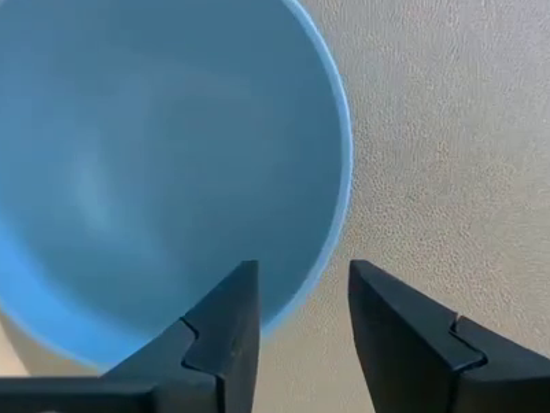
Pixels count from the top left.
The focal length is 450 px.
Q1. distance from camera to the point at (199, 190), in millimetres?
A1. 210

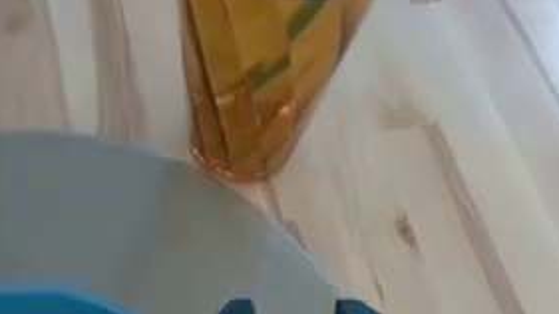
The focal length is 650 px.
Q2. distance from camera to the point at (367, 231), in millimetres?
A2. 367

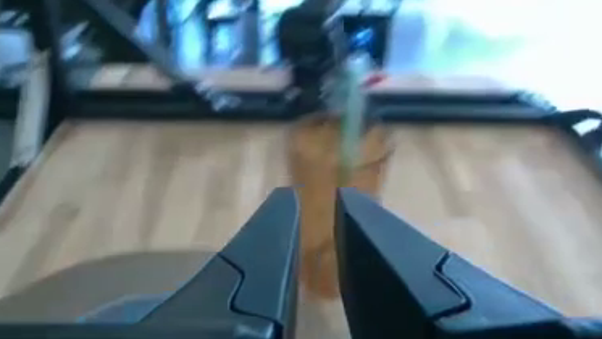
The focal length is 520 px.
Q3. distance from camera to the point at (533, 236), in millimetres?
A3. 586

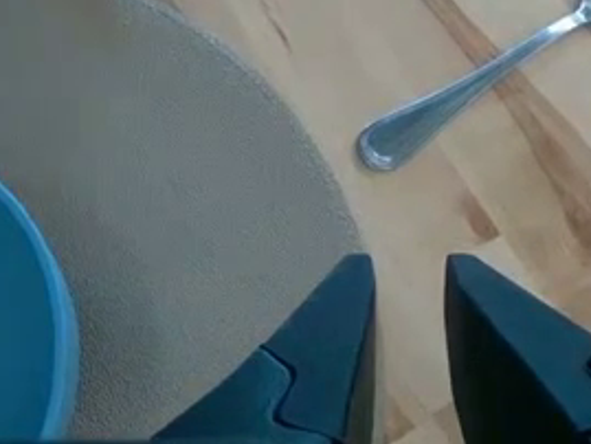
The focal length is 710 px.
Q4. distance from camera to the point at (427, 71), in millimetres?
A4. 308

